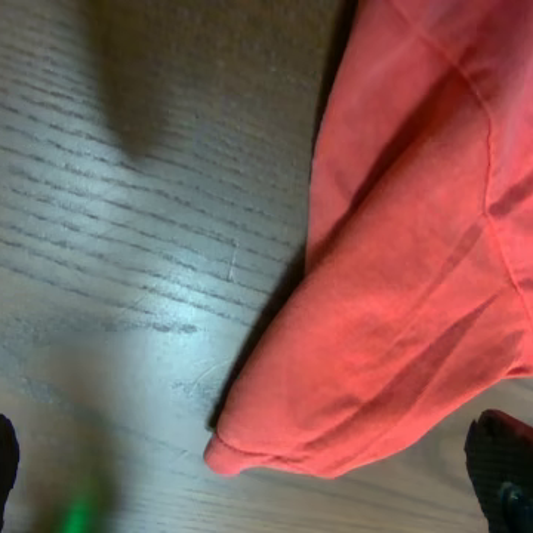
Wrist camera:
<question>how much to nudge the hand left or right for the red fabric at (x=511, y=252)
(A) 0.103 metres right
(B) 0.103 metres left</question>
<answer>(A)</answer>
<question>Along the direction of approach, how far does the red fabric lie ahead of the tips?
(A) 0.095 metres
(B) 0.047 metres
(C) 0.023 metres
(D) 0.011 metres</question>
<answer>(A)</answer>
